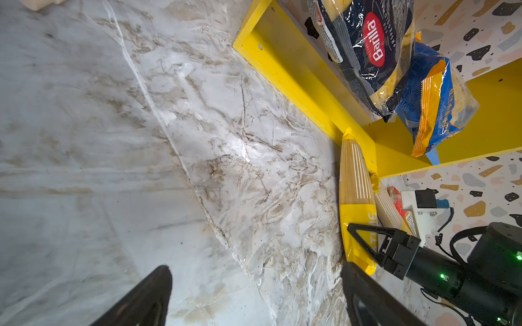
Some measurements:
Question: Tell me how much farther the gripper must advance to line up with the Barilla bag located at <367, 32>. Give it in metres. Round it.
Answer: about 0.19 metres

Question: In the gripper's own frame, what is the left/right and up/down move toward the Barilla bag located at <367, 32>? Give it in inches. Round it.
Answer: right: 5 inches and up: 5 inches

